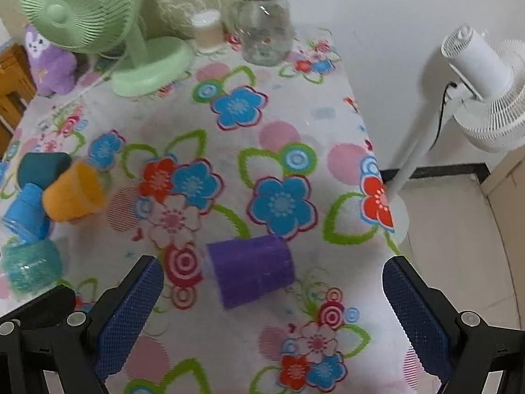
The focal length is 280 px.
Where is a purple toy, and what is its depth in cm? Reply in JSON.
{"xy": [255, 267], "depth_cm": 23.1}
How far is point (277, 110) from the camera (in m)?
0.403
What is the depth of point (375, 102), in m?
0.741
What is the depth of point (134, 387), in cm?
21.7
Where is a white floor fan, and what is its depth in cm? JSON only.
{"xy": [505, 97], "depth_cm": 41.5}
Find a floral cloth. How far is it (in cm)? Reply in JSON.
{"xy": [240, 149], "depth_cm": 36.9}
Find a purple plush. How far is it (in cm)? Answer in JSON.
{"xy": [53, 64], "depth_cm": 41.9}
